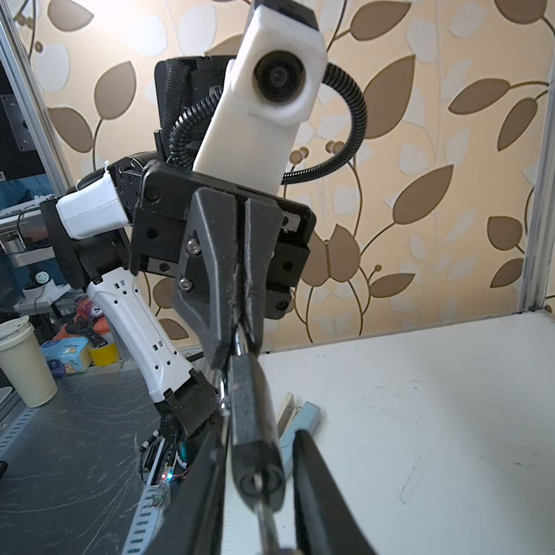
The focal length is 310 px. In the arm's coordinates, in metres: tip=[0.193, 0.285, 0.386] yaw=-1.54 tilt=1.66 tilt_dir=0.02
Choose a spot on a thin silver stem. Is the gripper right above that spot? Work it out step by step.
Thin silver stem: at (268, 524)
Where the gripper would land: (255, 447)
Offset right in the picture: about 0.003 m
Offset up in the picture: about -0.022 m
Picture right, in the arm's axes = (cos(yaw), sin(yaw)) = (cos(-1.54), sin(-1.54)) = (0.031, -1.000)
Picture up, in the arm's axes = (-sin(yaw), cos(yaw)) = (1.000, 0.031)
Move = offset right * picture right + offset up * picture up = 0.003 * (0.031, -1.000) + (-0.022) * (1.000, 0.031) = (-0.022, -0.004) m
Goal = tip + move = (0.193, 0.285) + (-0.022, -0.004) = (0.171, 0.281) m
Length of the move = sqrt((-0.022)^2 + (-0.004)^2) = 0.022 m
Lined up (within 0.02 m)? 0.022 >= 0.02, so no
